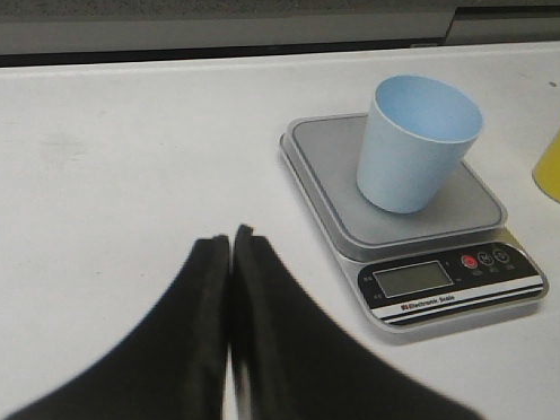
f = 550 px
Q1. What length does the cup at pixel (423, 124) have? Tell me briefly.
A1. Probably 4.0 in.

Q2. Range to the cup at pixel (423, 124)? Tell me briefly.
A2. It's roughly 16.6 in from the lens.

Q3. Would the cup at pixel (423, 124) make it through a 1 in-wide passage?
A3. no

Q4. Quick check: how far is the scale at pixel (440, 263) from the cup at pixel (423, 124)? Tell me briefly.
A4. Best guess: 4.1 in.

